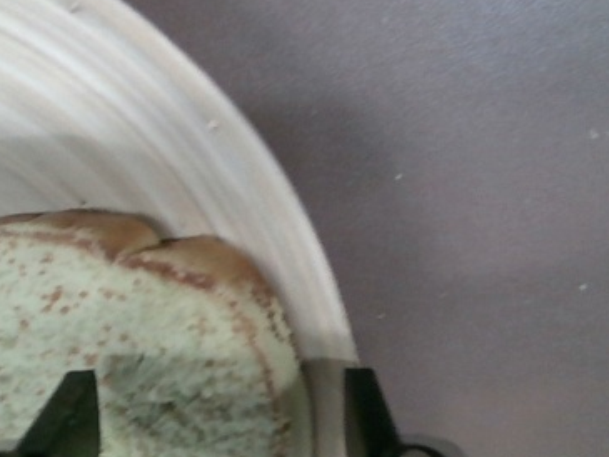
How far from the camera would you say the bread at (40, 362) is?
a. 16.3cm b. 25.3cm
Answer:
a
I'm trying to figure out if the spot at pixel (379, 120) or the spot at pixel (247, 307) is closer to the camera. Which?
a. the spot at pixel (379, 120) b. the spot at pixel (247, 307)
Answer:
b
What's the depth of the spot at pixel (27, 149) in this frame?
a. 32.6cm b. 17.0cm
Answer:
b
